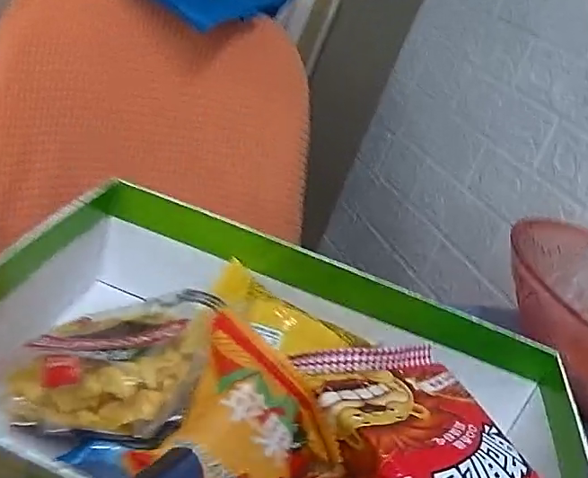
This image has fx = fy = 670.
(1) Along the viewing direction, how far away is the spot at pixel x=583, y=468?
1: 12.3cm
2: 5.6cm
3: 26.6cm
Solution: 3
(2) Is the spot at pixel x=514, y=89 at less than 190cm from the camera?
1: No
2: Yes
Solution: 2
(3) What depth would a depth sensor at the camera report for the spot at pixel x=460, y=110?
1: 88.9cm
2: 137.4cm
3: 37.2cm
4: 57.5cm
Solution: 1
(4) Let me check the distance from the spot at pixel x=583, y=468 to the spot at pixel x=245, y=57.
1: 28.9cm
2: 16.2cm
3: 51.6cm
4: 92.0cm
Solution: 3
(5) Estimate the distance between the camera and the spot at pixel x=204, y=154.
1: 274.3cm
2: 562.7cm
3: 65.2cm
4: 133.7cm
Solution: 3
